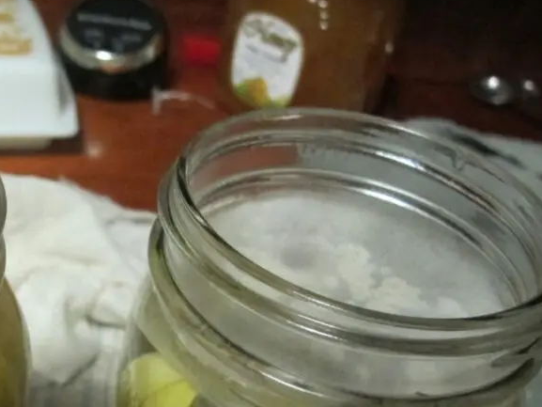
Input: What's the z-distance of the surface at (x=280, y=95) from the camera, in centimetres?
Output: 48.6 cm
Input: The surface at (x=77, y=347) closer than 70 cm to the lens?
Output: yep
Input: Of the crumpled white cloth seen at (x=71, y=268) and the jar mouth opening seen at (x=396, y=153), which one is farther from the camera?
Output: the crumpled white cloth
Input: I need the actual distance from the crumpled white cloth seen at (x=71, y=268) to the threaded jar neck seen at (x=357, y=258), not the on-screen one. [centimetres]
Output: 11.6 cm
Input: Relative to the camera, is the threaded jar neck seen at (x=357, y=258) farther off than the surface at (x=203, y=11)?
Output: nope
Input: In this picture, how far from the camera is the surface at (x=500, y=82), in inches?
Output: 21.2 in
